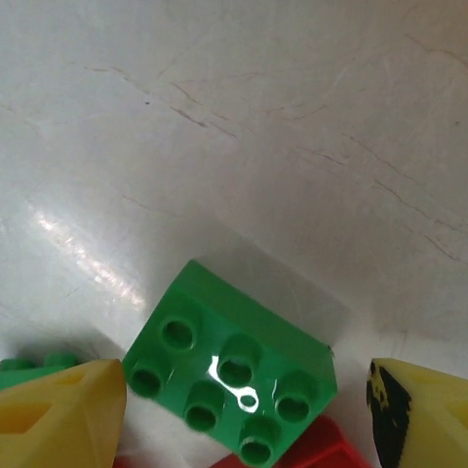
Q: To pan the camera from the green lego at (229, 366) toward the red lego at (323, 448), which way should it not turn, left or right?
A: left
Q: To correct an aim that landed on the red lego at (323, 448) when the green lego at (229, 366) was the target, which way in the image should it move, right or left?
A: left
